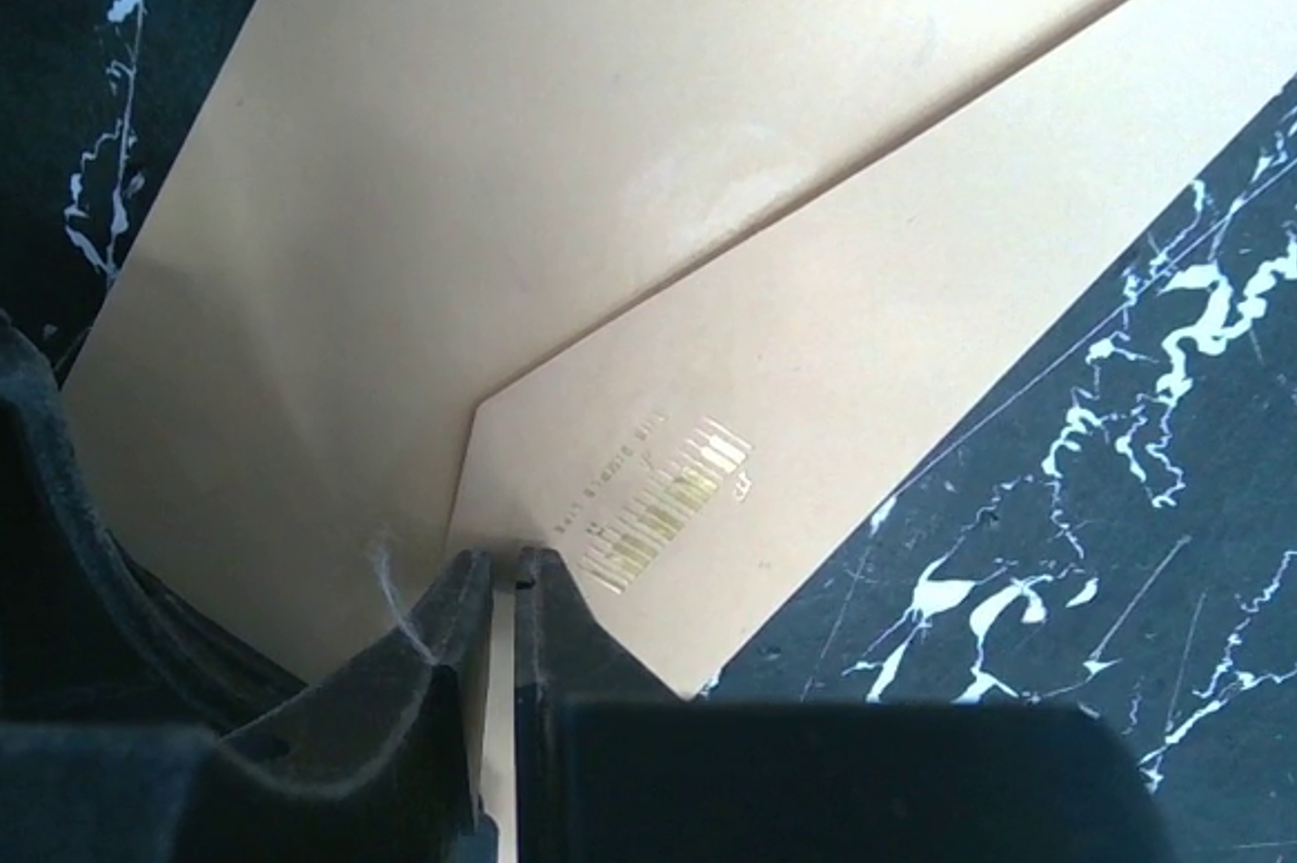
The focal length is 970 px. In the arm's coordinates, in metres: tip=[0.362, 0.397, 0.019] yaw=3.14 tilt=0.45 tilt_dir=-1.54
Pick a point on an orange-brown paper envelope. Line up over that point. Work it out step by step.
Orange-brown paper envelope: at (690, 454)
Where the gripper would land: (501, 560)
Offset right in the picture ≈ 0.029 m
Offset up in the picture ≈ 0.019 m
Picture right, in the arm's axes = (cos(yaw), sin(yaw)) = (cos(3.14), sin(3.14)) = (-1.000, 0.002)
Picture up, in the arm's axes = (-sin(yaw), cos(yaw)) = (-0.002, -1.000)
Move = offset right * picture right + offset up * picture up = 0.029 * (-1.000, 0.002) + 0.019 * (-0.002, -1.000) = (-0.029, -0.019) m
Target = tip + move = (0.362, 0.397) + (-0.029, -0.019) = (0.333, 0.378) m
Distance to move = sqrt((-0.029)^2 + (-0.019)^2) = 0.035 m
Lined up before the move (within 0.02 m)? 0.035 >= 0.02, so no
